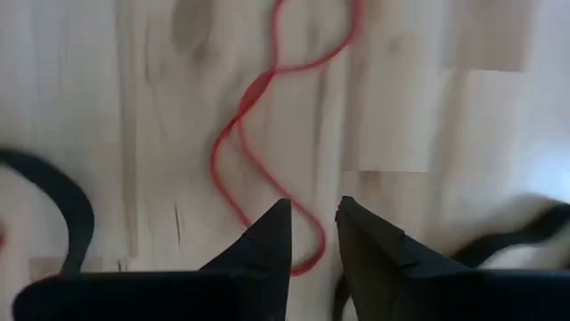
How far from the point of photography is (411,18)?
12.7 cm

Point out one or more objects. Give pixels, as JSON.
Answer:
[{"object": "thin red rubber band", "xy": [257, 89]}]

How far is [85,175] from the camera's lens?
12.0 cm

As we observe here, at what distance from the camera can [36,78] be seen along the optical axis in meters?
0.11

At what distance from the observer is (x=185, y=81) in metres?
0.12

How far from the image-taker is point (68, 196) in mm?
113

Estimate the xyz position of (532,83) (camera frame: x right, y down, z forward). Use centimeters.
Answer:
(11.7, -3.7, 13.8)

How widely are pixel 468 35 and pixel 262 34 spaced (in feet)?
0.31

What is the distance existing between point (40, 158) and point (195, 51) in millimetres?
77

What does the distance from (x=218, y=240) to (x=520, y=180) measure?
0.15 m

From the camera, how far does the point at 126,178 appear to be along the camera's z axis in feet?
0.40

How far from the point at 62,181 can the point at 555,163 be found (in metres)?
0.23

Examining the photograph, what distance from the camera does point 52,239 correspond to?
12.1 centimetres

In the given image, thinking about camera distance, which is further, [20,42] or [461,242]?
[461,242]

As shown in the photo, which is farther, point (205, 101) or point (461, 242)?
point (461, 242)

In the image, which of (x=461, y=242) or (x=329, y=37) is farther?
(x=461, y=242)

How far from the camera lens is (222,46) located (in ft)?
0.39

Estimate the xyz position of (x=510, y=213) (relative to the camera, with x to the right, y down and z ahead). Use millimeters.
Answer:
(113, 27, 147)
